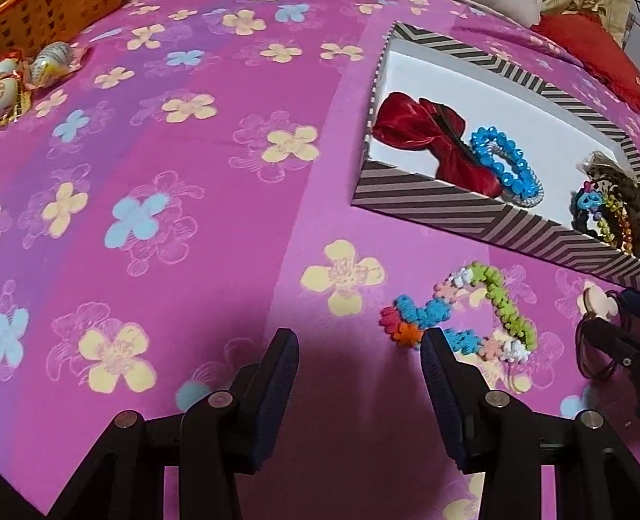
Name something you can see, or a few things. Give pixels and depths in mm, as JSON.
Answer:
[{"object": "bedspread", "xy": [146, 160], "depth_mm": 186}]

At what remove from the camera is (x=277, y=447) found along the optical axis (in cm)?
12.1

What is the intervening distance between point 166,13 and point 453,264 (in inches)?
17.85

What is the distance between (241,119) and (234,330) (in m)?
0.146

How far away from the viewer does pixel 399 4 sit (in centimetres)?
39.4

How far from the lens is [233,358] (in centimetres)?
13.8

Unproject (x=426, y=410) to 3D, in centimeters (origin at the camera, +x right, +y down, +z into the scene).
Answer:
(4.7, 7.0, 13.4)

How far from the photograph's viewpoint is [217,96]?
22.3cm

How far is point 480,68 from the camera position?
272 millimetres

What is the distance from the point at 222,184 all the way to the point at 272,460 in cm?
14.6

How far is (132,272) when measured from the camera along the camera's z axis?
15.0cm

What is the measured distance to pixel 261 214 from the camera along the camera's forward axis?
0.175 meters

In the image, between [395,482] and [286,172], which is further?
[286,172]

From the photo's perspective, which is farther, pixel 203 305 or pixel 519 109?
pixel 519 109

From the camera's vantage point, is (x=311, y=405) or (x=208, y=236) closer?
(x=311, y=405)

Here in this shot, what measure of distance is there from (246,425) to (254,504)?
2.75 inches

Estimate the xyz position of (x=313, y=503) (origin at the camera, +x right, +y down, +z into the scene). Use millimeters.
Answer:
(-6, 101, 111)

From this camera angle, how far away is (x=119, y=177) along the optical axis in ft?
0.583
